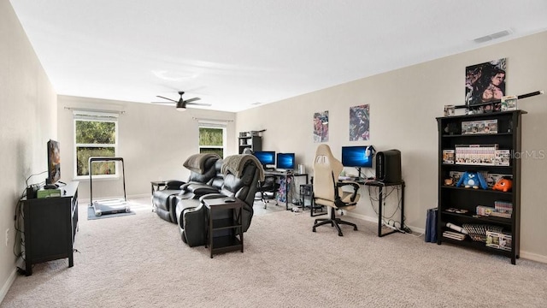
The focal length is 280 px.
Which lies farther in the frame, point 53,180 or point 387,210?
point 387,210

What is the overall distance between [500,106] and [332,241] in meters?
2.44

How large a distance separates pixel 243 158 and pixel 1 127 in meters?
2.40

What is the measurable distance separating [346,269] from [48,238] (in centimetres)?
288

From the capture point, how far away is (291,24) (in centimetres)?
282

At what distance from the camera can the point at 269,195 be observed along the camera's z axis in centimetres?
656

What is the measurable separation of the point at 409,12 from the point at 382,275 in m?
2.43

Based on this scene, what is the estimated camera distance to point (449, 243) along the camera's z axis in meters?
3.52

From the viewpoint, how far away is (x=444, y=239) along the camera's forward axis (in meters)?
3.49

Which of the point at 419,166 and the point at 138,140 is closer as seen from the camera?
the point at 419,166

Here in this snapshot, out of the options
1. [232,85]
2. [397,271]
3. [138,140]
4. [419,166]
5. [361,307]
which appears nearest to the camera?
[361,307]

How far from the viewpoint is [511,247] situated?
2.95 metres

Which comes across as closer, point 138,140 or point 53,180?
point 53,180

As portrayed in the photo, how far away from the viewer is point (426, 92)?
3.93m

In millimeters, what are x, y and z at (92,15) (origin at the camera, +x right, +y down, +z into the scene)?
(-1681, -1284, 2643)

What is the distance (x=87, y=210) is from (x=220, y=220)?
11.4 feet

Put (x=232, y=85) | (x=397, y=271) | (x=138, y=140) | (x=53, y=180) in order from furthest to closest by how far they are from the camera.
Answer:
(x=138, y=140), (x=232, y=85), (x=53, y=180), (x=397, y=271)

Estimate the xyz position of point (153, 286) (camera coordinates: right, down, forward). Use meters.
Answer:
(-1.04, 1.14, 2.45)

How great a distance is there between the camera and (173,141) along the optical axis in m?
7.47

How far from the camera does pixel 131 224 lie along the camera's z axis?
446 centimetres

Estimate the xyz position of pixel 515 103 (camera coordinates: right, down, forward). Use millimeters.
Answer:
(2518, -520, 2953)

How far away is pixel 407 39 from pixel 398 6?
2.79 feet

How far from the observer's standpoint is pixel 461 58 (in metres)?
3.61
